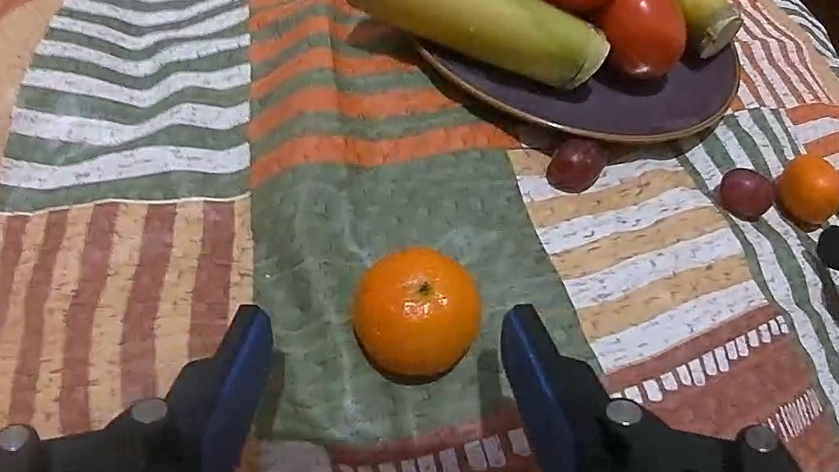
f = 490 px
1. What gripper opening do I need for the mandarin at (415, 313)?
About 3.7 centimetres.
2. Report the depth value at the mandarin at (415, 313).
About 13.1 centimetres.
